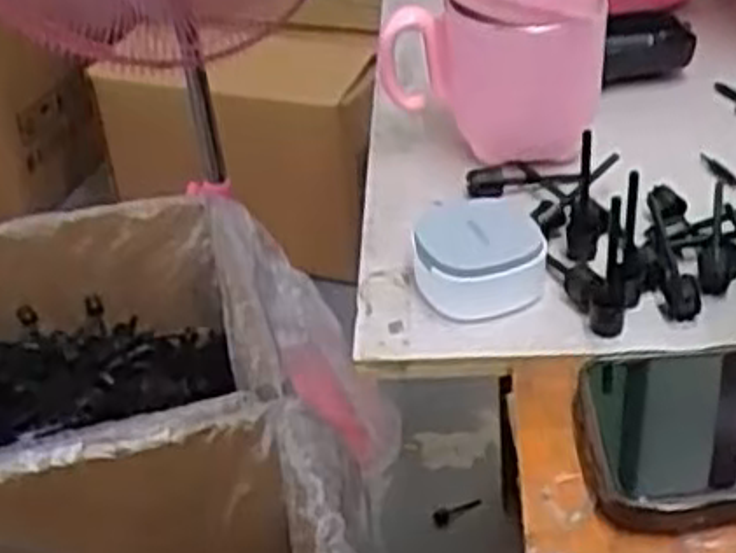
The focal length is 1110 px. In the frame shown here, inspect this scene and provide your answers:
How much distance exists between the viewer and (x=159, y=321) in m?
1.13

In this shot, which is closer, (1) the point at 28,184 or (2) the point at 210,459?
(2) the point at 210,459

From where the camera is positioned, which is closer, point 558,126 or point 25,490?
point 558,126

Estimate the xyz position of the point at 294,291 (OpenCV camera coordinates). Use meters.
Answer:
(-0.073, 0.015, 1.134)

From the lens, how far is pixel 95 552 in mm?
838

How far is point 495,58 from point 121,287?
25.41 inches

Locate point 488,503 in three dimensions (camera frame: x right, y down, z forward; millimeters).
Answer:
(144, 270, 1317)

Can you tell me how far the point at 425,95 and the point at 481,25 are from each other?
2.35 inches

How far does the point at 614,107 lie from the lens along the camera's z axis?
61.4 cm

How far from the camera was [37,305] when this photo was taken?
109.2 centimetres

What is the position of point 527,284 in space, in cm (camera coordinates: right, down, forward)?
(6.7, 0.3, 46.5)

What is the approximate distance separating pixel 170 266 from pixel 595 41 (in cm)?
65.3

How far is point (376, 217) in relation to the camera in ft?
1.79

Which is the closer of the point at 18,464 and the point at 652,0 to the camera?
the point at 652,0

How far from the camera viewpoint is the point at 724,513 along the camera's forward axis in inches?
14.05

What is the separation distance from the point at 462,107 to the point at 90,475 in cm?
38.7

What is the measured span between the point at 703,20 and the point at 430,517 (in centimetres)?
81.1

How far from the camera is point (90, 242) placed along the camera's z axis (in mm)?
1088

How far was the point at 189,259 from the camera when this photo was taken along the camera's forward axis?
1095 mm

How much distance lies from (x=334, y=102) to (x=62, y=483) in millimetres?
825

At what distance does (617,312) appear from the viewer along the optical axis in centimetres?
45.2

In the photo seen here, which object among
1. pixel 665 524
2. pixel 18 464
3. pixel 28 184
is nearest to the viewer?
pixel 665 524

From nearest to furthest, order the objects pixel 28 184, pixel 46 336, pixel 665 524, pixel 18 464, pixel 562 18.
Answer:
pixel 665 524 < pixel 562 18 < pixel 18 464 < pixel 46 336 < pixel 28 184
